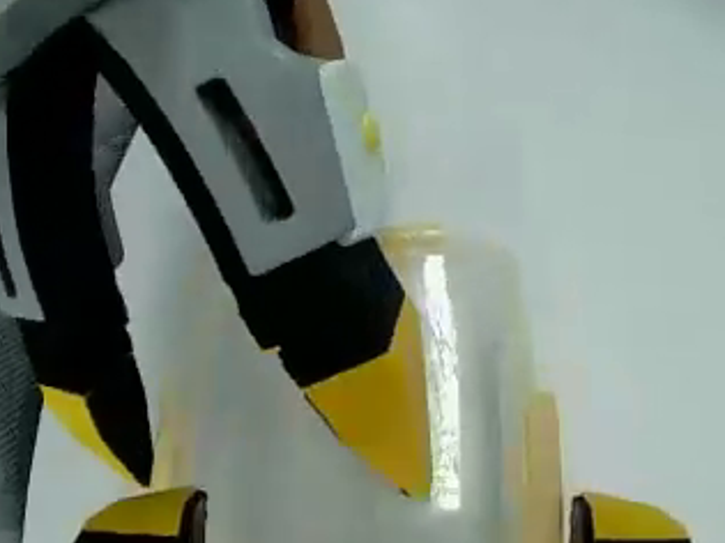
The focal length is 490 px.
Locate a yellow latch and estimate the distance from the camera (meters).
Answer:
[539,468], 0.180 meters

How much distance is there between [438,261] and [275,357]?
0.304 ft

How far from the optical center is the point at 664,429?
176 millimetres

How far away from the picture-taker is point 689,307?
0.203 meters

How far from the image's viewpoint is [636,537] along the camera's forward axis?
73mm

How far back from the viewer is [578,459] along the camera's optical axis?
179 mm

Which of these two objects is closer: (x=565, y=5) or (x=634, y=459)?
(x=634, y=459)

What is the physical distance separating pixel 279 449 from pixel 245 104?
0.167 m

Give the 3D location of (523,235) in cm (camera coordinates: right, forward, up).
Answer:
(8.3, 23.9, 1.8)

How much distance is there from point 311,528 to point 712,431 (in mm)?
183

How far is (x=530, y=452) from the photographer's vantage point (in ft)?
0.604

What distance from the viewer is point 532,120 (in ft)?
0.923

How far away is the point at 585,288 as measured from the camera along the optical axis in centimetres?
21.8

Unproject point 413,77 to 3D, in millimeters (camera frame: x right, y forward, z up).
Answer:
(35, 317, 135)

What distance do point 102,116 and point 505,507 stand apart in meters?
0.384

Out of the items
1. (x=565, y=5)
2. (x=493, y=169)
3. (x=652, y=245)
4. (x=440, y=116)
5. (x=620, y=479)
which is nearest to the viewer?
(x=620, y=479)

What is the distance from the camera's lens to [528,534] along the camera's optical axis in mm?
166

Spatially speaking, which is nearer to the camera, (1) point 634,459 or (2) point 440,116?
(1) point 634,459
